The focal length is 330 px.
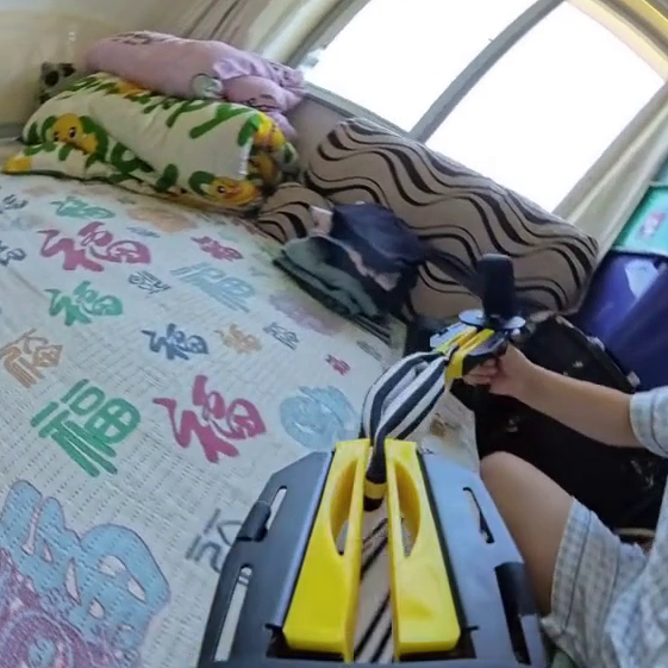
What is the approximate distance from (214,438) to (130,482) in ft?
0.34

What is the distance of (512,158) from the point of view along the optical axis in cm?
130.7

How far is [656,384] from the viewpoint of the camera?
64.9 cm

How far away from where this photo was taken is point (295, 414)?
0.42 metres

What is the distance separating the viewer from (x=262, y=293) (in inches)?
27.05

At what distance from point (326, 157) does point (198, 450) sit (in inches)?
41.82

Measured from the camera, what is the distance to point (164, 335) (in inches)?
16.70

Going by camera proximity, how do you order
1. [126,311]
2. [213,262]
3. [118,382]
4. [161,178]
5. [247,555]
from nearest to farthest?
[247,555]
[118,382]
[126,311]
[213,262]
[161,178]

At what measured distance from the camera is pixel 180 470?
0.28 metres

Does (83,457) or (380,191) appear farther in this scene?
(380,191)

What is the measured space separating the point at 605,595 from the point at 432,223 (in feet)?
3.41

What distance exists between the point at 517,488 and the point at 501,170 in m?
1.39

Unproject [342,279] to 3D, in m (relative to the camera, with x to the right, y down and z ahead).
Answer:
(0.019, -0.135, 0.836)

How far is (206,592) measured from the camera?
0.19 metres

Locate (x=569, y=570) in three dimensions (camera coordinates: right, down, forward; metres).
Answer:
(0.369, 0.345, 0.340)

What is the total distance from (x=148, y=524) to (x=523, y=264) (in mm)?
1114

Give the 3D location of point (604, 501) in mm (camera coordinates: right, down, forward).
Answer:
(816, 450, 699)

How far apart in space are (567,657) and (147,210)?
125.0cm

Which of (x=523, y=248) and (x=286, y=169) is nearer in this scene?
(x=523, y=248)

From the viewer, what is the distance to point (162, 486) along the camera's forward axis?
10.00 inches

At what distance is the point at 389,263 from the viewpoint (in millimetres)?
798

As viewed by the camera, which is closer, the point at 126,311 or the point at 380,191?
the point at 126,311

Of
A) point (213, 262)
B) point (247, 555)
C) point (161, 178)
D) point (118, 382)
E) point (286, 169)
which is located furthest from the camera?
point (286, 169)
